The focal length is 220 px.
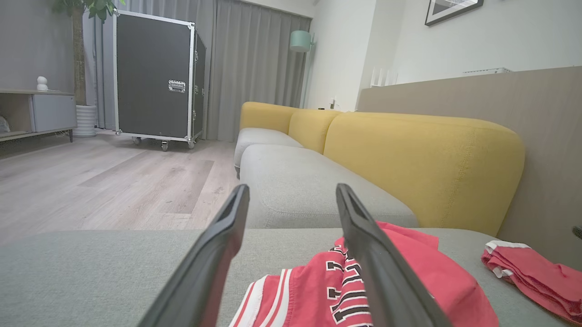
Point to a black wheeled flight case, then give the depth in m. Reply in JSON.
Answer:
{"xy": [155, 77], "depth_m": 2.145}

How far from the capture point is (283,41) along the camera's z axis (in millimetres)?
3358

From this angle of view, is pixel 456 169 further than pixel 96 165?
No

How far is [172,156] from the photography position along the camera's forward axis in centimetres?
219.8

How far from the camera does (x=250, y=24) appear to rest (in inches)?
125.42

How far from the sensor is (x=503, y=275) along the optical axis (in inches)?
14.04

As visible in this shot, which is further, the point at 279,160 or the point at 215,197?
the point at 215,197

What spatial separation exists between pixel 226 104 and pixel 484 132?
3282 millimetres

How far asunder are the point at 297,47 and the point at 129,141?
7.967 feet

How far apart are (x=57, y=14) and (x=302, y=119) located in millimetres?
2821

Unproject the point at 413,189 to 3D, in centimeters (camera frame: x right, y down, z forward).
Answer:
(46.4, 5.8, 84.2)

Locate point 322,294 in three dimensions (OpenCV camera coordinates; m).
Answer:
(0.033, 0.133, 0.243)

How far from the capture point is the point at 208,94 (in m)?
3.30

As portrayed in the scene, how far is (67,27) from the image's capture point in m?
2.31

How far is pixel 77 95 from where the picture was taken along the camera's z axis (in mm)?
2365

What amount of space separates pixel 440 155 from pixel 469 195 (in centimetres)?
15.5

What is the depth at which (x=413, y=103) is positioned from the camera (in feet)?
4.31

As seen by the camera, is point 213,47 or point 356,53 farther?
point 213,47
